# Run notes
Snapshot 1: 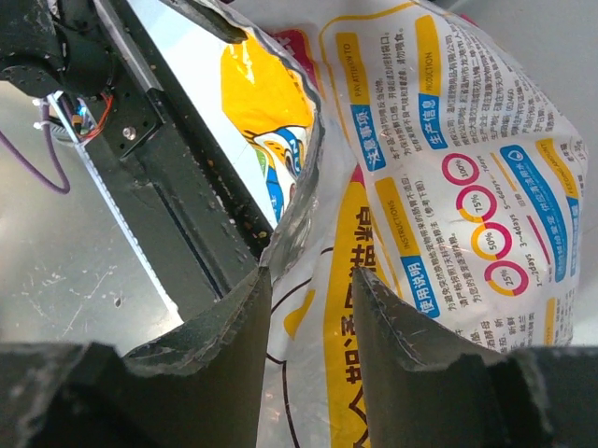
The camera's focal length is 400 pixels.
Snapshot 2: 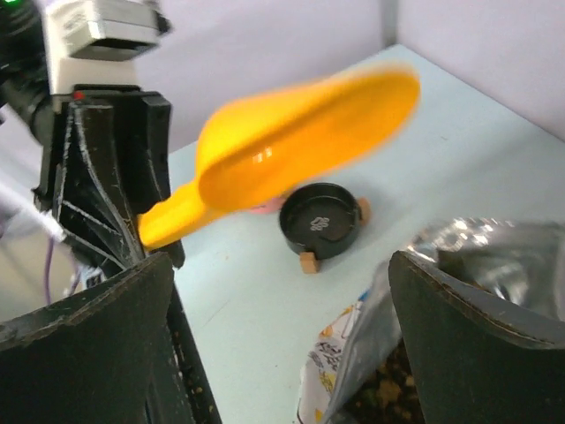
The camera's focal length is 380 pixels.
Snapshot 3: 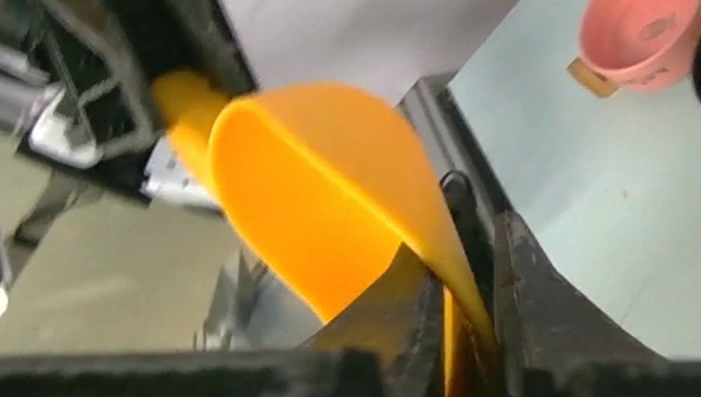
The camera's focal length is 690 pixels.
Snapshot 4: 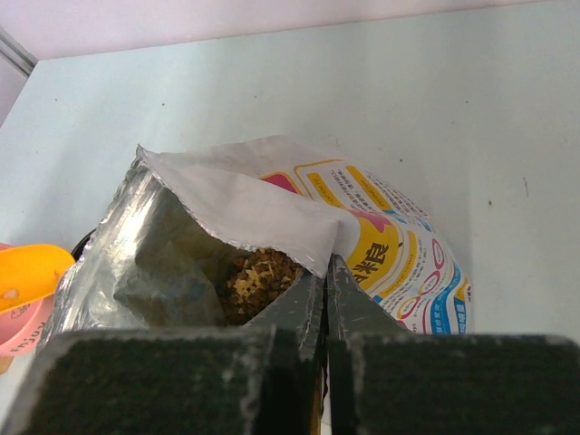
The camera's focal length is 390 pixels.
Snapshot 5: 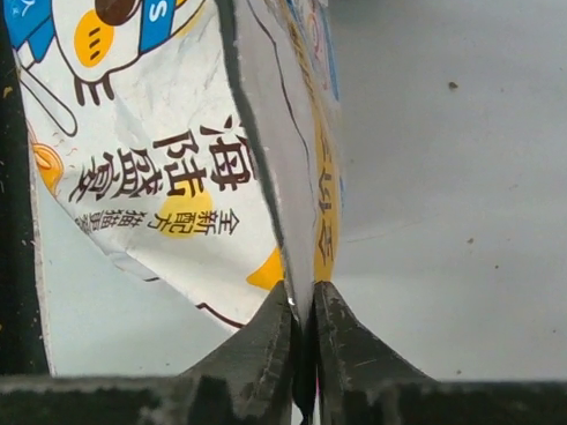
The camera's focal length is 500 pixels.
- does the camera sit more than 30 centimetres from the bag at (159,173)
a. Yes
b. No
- b
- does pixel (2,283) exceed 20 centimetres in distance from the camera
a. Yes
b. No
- a
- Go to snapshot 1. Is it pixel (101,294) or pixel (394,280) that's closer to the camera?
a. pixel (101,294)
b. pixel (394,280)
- b
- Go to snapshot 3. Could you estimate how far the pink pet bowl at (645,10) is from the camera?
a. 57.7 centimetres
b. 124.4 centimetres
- a
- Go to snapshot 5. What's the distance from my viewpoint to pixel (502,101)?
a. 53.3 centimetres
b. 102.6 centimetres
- a
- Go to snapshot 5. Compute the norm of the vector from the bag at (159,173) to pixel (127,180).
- 1.9 centimetres
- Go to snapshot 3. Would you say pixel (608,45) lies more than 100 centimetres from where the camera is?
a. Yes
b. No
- b
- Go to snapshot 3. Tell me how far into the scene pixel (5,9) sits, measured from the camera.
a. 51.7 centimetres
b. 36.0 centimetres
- b
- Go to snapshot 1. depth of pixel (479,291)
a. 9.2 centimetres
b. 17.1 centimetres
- b
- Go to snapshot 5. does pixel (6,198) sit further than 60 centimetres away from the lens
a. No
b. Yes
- a
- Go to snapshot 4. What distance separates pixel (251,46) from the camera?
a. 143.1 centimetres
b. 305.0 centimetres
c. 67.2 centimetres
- c
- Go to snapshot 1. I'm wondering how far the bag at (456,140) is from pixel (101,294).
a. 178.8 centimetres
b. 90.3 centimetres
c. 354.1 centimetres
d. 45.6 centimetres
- d
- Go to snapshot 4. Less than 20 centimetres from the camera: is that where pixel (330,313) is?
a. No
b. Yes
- b
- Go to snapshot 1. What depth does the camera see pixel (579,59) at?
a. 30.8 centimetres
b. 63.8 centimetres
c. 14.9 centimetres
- a
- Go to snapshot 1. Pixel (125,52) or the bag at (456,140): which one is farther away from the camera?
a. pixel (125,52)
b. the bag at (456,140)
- a
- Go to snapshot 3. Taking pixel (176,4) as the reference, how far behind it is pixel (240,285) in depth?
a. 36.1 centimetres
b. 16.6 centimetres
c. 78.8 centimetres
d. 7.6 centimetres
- c
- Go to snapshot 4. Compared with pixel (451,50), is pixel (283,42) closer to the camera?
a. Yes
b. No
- b
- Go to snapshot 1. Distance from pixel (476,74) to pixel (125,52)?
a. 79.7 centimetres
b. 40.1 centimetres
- b
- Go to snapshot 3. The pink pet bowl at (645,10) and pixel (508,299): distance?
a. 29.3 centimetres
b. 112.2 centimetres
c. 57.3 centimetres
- c
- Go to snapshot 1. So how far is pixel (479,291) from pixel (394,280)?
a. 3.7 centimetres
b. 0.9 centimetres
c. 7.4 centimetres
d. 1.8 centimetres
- a
